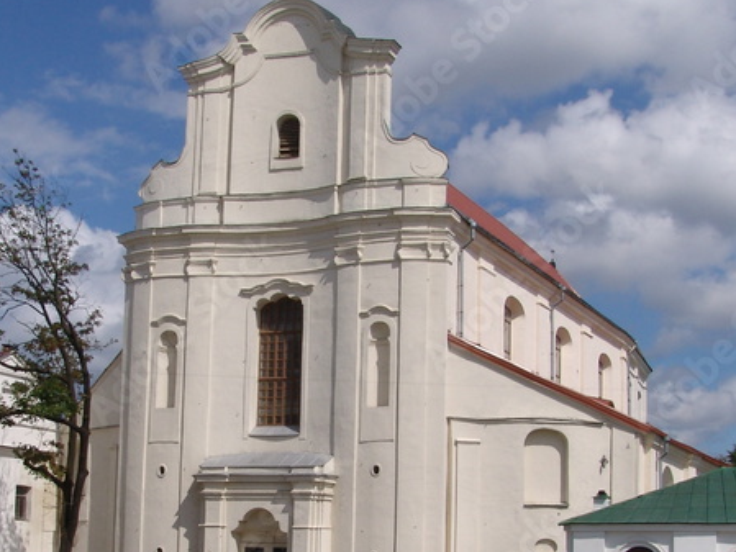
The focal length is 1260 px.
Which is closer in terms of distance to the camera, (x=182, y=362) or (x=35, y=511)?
(x=182, y=362)

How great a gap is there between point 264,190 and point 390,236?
4.39 m

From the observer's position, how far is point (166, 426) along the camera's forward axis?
1411 inches

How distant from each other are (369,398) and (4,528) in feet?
48.9

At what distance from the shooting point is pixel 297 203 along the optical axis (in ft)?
120

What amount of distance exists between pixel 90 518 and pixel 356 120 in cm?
1417

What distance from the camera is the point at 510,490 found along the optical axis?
3365 cm

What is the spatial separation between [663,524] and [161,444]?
1455cm

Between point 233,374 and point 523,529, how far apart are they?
9445 millimetres

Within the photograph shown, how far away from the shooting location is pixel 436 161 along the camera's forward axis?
1403 inches

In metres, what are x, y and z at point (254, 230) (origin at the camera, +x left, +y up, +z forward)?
(3.28, 1.31, 36.65)

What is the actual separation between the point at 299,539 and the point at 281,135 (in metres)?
12.0

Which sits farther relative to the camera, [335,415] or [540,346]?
[540,346]

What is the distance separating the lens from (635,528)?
28.9m

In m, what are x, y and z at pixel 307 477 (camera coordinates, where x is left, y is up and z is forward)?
(1.62, -5.39, 33.30)

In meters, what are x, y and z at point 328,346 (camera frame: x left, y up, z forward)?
(1.11, -1.99, 35.39)

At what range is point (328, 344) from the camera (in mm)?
35395

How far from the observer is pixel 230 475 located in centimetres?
3396

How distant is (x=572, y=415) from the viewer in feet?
112

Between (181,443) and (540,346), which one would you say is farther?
(540,346)

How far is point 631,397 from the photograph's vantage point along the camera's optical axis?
183 feet
